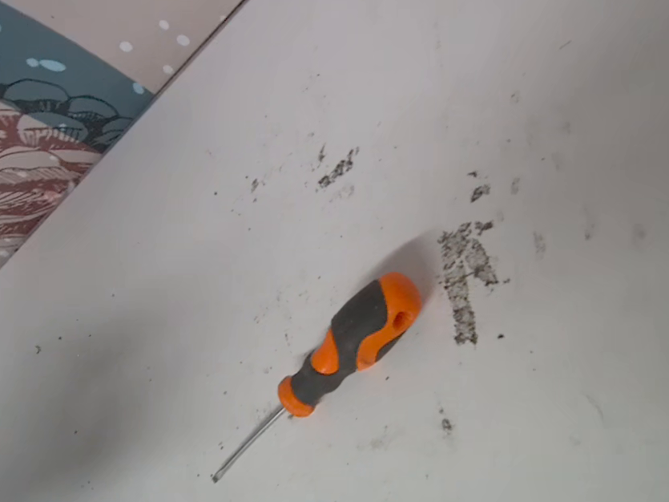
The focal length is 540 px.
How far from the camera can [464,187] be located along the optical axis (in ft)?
0.73

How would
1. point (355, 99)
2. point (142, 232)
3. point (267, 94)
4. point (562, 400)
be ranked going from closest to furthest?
point (562, 400)
point (355, 99)
point (267, 94)
point (142, 232)

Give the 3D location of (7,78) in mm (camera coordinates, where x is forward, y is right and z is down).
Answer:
(440, -244, -118)

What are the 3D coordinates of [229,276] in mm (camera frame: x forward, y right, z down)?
(316, -59, 15)

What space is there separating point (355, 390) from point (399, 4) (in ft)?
0.57

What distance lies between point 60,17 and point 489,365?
37.2 cm

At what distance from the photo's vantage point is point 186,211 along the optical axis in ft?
1.18

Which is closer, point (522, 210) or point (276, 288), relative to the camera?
point (522, 210)

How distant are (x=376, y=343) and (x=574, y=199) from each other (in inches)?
3.50

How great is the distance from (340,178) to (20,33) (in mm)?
283

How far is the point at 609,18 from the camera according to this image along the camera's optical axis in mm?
198

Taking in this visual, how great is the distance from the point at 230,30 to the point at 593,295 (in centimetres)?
28.3

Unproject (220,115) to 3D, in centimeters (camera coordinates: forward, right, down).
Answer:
(35.6, -7.0, -7.8)

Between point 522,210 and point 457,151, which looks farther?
point 457,151

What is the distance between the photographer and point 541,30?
216mm

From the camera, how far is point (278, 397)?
0.24m

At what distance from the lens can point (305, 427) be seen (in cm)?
25.3

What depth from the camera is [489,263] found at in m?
0.21

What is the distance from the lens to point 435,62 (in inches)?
9.76

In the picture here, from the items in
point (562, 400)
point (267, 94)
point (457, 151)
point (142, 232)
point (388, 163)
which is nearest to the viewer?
point (562, 400)

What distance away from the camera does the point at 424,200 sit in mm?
235

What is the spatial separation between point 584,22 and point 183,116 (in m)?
0.27

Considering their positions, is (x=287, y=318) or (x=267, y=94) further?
(x=267, y=94)
